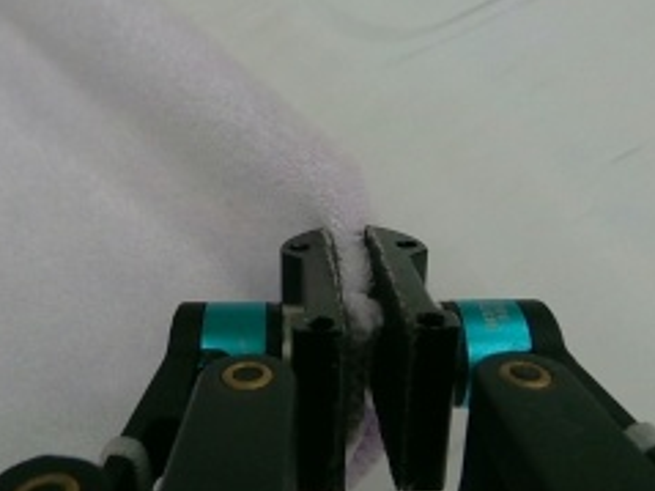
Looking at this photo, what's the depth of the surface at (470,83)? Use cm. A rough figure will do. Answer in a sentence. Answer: The surface at (470,83) has a depth from the camera of 16 centimeters.
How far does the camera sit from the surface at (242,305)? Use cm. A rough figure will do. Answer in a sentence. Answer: As far as I can tell, the surface at (242,305) is 9 centimeters from the camera.
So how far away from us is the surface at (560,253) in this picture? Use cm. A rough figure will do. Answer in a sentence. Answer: As far as I can tell, the surface at (560,253) is 14 centimeters from the camera.
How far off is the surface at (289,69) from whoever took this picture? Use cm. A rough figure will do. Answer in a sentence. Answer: The camera sees the surface at (289,69) at a depth of 16 centimeters.
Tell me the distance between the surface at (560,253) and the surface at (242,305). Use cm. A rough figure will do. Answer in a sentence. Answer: distance from the surface at (560,253) to the surface at (242,305) is roughly 9 centimeters
